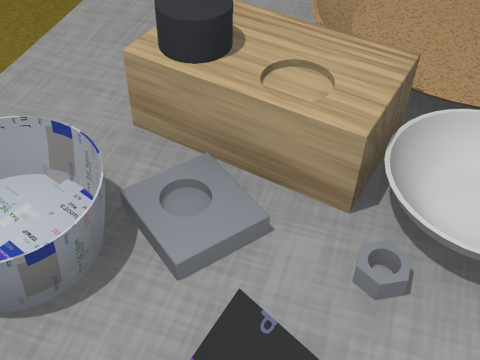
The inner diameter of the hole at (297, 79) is 4.2 cm.
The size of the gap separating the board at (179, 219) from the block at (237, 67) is 0.9 cm.
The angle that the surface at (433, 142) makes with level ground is 46°.
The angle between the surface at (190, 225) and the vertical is 90°.
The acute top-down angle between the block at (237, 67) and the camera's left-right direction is 30°.
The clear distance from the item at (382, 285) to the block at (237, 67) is 3.2 cm.
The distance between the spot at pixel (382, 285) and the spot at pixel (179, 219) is 10.9 cm.
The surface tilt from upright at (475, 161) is 62°.
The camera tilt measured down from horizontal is 45°.
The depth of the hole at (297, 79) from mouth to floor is 0.5 cm.
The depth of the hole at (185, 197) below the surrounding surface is 0.7 cm.
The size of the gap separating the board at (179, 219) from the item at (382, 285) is 5.0 cm.
